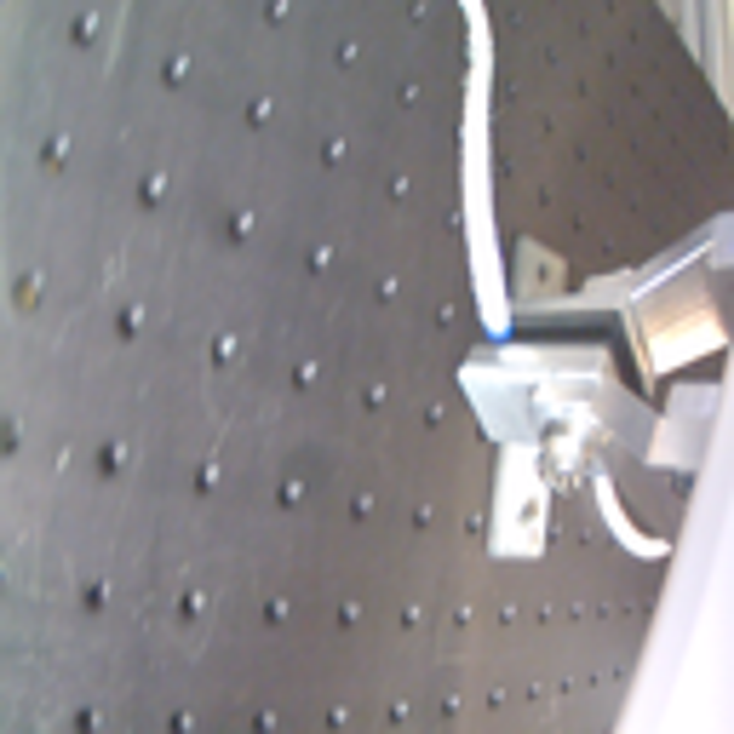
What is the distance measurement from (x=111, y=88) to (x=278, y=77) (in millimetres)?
48

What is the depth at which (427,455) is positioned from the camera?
19.2cm

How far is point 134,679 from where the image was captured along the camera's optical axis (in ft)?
0.442

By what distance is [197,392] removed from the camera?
147 mm

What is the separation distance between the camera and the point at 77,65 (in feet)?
0.419

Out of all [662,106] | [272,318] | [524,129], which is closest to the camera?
[272,318]

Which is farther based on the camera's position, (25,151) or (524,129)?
(524,129)

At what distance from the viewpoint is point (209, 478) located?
0.486ft

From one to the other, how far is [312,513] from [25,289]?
0.088 metres

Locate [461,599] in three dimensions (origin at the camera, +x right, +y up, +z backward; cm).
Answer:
(3.5, -6.1, -20.2)

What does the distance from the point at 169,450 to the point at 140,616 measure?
32mm

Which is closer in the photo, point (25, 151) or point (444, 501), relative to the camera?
point (25, 151)

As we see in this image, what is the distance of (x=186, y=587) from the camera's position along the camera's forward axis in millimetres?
144

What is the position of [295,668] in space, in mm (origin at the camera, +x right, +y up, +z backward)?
(-19, -64, -162)

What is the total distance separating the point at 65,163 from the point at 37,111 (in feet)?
0.038

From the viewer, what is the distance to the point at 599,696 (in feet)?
0.853

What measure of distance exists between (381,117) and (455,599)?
0.123 m

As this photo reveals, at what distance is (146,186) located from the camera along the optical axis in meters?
0.140

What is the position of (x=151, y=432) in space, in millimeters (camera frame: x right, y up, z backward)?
(-51, -12, -139)

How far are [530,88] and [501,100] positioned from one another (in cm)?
2.1

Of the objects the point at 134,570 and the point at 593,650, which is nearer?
the point at 134,570

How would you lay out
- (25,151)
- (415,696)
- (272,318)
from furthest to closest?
(415,696)
(272,318)
(25,151)

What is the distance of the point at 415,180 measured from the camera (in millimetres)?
191
